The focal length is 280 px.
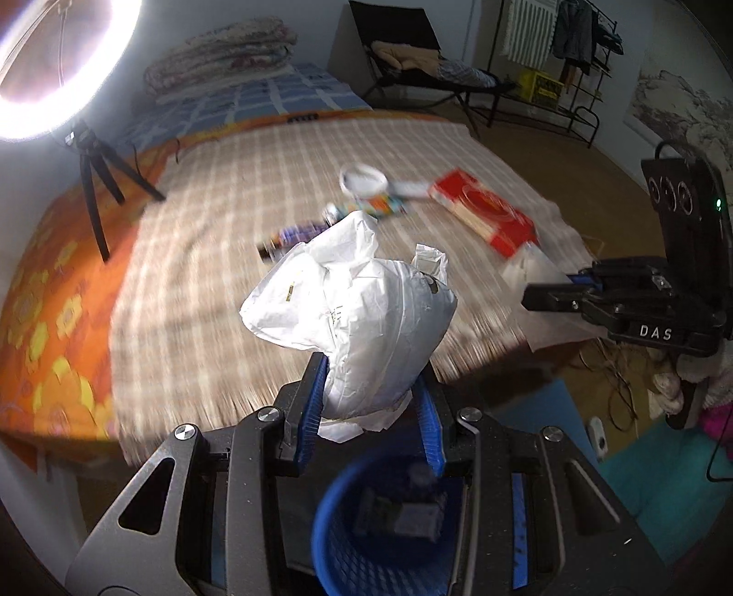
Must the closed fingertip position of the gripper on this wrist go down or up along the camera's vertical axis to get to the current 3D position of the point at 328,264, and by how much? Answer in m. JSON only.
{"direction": "up", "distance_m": 0.045}

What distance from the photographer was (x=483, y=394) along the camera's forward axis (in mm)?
491

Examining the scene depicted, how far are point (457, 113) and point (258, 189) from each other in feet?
5.998

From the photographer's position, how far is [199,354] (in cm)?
20.5

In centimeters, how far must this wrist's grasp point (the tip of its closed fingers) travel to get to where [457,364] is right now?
12.6

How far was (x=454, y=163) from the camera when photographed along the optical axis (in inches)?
17.57

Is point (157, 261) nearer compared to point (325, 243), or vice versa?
point (325, 243)

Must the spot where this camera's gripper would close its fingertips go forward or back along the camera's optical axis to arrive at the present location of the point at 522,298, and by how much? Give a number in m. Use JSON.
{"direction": "forward", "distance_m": 0.039}

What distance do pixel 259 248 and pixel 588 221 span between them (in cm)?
143.2

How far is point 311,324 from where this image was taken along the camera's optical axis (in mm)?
103

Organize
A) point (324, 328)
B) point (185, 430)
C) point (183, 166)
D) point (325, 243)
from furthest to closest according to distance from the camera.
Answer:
1. point (183, 166)
2. point (325, 243)
3. point (324, 328)
4. point (185, 430)

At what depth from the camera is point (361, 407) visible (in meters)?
0.091

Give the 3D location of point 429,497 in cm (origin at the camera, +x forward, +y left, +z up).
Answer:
(35.1, -9.7, -32.6)

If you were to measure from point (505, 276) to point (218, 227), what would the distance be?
0.300 metres

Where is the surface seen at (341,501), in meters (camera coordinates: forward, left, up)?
(0.194, 0.023, -0.183)

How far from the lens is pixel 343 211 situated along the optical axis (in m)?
0.324

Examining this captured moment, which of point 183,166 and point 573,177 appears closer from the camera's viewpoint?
point 183,166

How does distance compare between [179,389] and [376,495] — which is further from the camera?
[376,495]

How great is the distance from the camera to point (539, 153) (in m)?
1.415

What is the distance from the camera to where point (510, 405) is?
0.479 m

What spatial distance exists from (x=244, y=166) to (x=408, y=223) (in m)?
0.271

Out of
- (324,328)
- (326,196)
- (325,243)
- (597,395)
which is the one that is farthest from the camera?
(597,395)

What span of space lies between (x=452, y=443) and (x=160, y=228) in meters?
0.387

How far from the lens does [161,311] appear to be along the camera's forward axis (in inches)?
8.72

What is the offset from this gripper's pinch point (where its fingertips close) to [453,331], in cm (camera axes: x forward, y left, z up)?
(11.3, -7.7, -0.2)

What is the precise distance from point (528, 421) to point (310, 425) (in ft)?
1.842

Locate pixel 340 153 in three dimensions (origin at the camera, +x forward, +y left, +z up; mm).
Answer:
(416, 44, 219)
